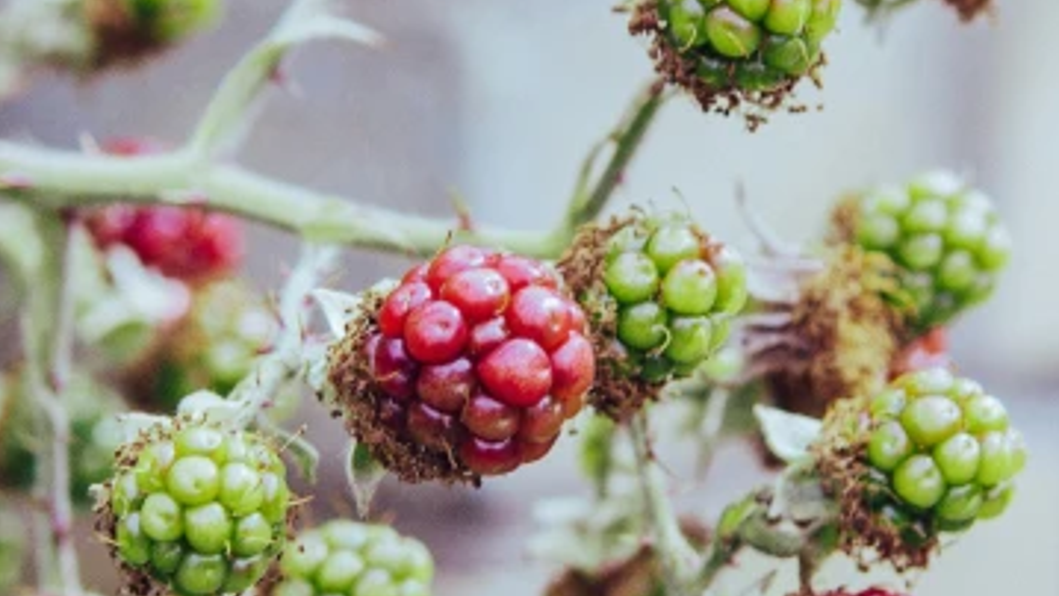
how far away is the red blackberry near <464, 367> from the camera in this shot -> 18.9 cm.
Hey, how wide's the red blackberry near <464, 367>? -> 1.4 cm.
